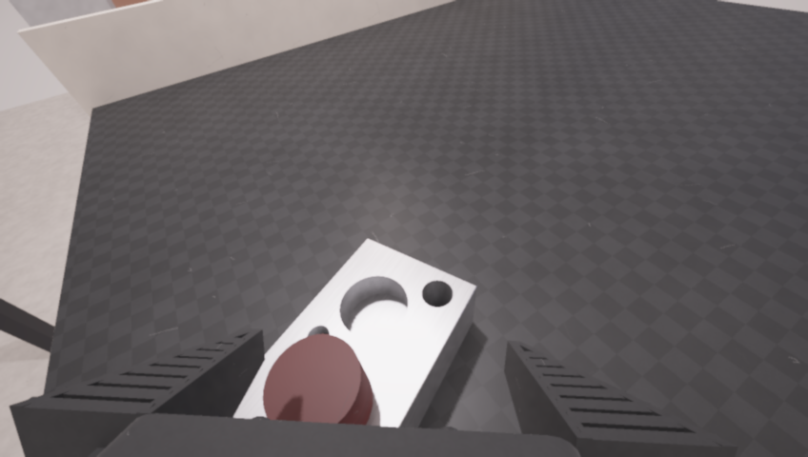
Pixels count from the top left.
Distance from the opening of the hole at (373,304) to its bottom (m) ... 0.022
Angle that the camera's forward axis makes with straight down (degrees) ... 43
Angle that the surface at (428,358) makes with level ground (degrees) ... 1
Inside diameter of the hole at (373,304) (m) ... 0.041
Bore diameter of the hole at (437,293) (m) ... 0.019
